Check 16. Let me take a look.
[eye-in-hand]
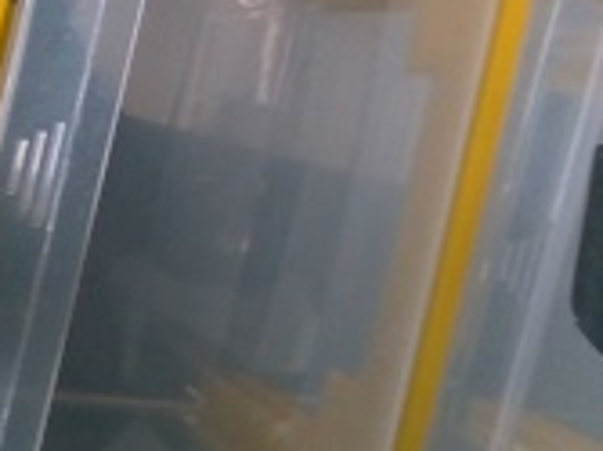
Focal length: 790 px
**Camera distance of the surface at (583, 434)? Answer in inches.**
about 7.3 inches

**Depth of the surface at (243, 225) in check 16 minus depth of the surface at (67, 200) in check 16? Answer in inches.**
about 1.3 inches

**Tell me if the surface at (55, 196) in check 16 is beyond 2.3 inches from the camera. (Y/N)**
Y

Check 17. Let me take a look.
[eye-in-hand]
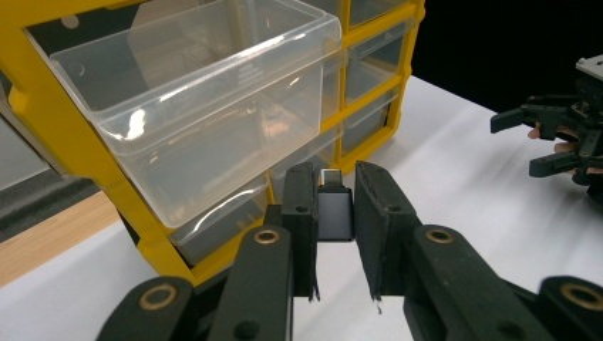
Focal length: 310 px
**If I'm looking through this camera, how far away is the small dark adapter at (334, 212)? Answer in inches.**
about 4.0 inches

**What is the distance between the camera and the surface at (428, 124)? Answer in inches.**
about 21.4 inches

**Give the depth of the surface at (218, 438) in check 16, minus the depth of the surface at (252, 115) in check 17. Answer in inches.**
-1.1 inches

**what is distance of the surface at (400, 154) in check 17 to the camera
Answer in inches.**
about 19.5 inches

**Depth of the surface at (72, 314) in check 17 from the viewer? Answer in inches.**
about 13.4 inches

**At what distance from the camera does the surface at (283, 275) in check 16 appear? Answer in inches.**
about 5.3 inches

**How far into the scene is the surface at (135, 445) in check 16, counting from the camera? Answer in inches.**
about 4.9 inches

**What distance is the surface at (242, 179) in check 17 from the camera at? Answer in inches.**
about 7.1 inches

